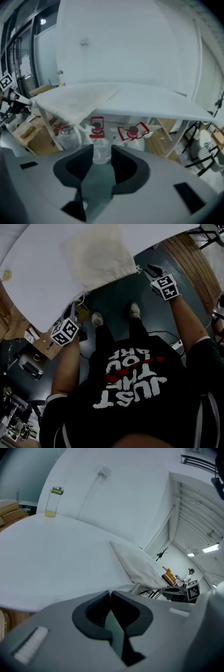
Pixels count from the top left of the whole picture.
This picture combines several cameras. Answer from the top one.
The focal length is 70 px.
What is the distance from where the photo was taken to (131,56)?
600 millimetres

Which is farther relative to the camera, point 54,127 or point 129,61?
point 129,61

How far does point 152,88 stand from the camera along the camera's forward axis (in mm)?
468

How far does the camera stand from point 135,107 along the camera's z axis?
0.543 ft

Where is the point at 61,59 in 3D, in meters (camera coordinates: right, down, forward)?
(-0.589, -0.655, 0.530)

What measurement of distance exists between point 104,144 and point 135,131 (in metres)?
0.236

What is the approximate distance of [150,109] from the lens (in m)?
0.159

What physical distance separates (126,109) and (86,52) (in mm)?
824

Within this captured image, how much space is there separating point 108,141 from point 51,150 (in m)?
0.595

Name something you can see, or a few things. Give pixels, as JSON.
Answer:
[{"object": "cream drawstring bag", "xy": [75, 102]}]

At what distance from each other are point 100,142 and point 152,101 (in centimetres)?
39.5

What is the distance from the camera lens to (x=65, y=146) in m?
0.456

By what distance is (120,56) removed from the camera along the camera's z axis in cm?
59.9

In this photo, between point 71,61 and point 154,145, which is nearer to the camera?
point 71,61

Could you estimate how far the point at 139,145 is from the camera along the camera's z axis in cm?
42.8

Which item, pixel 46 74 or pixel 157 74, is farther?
pixel 46 74

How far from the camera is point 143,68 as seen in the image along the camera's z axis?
66.7 cm

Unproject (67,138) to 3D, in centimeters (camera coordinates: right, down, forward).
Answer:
(-35.7, 21.8, 43.6)
